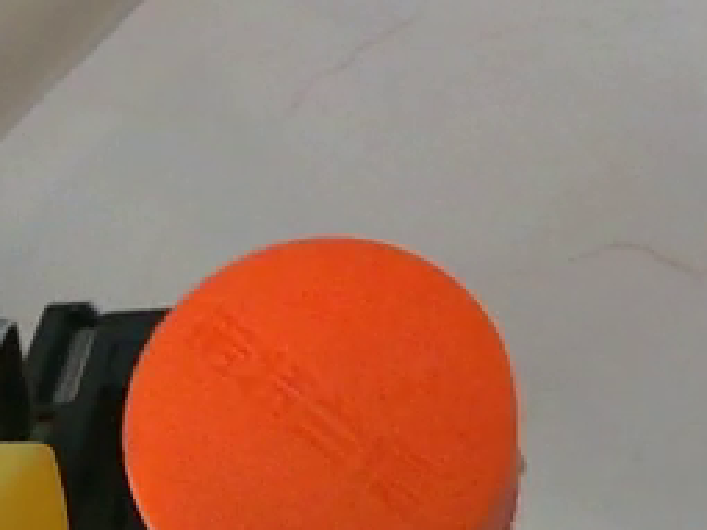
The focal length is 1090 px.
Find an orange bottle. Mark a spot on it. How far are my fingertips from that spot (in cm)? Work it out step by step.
Where the fingertips would meet: at (409, 501), depth ≈ 9.4 cm
Orange bottle: at (323, 450), depth ≈ 13.2 cm
Forward = object depth - fingertip depth = 13.2 - 9.4 = 3.8 cm
Right of the fingertips ≈ -1.0 cm
Down from the fingertips ≈ 0.8 cm
Straight-line distance = √(forward² + right² + down²) = √(3.8² + (-1.0)² + 0.8²) = 4.0 cm
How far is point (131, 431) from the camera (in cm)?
13.3
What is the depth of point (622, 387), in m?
0.46
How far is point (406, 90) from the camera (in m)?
0.61
